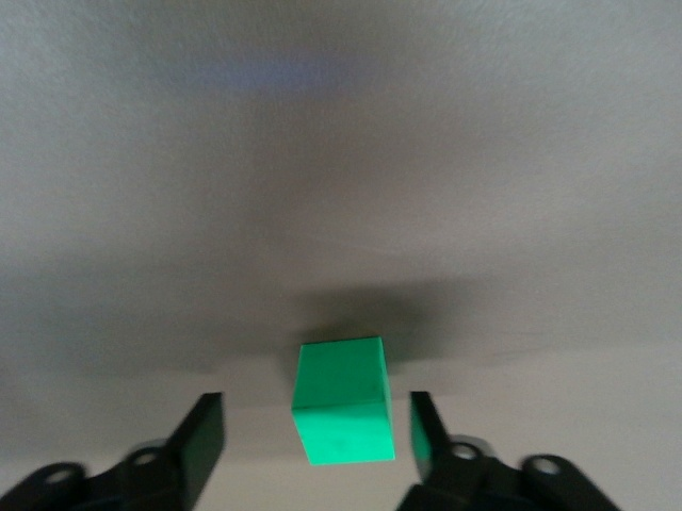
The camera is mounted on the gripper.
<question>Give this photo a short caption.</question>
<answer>Green cube between two black gripper fingers</answer>
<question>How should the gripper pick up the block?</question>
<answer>Centre the jaws on two opposite sides of the block and close them gently.</answer>
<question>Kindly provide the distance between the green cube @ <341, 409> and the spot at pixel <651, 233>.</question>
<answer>12.8 centimetres</answer>
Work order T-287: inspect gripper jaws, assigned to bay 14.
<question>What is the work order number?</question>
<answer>The work order number is T-287.</answer>
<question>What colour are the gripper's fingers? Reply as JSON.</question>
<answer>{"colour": "black"}</answer>
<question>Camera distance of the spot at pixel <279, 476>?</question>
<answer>23.5 centimetres</answer>
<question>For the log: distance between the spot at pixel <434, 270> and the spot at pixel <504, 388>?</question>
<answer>7.5 centimetres</answer>
